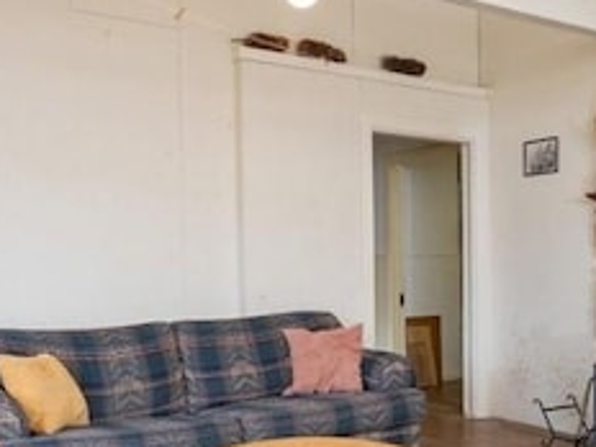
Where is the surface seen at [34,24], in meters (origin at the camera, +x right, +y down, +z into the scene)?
(-1.34, -1.00, 4.25)

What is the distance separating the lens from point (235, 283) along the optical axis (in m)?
4.75

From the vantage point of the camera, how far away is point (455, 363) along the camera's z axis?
6985 millimetres

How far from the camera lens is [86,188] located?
14.2ft

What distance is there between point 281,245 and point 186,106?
995 millimetres

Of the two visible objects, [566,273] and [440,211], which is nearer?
[566,273]

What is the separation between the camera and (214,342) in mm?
4180

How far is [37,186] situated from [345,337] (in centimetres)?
180

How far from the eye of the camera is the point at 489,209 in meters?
5.55

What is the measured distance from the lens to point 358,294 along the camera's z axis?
5173 millimetres

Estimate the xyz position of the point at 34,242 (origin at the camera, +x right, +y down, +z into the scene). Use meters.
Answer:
(-1.35, 0.11, 4.18)

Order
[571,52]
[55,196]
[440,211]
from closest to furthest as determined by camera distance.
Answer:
[55,196] < [571,52] < [440,211]

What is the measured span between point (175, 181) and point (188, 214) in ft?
0.67

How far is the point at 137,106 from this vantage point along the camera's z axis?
4501 millimetres

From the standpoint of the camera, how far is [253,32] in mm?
4911

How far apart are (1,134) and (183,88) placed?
104cm

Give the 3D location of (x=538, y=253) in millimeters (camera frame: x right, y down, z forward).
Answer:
(1622, 207, 5172)

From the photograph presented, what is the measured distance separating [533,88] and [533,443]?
7.72ft

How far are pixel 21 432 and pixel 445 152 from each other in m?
4.53

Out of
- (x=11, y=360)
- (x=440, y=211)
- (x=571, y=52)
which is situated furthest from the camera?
(x=440, y=211)

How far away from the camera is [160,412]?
3862 mm

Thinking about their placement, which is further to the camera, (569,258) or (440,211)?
(440,211)

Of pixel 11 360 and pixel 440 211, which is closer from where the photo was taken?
pixel 11 360
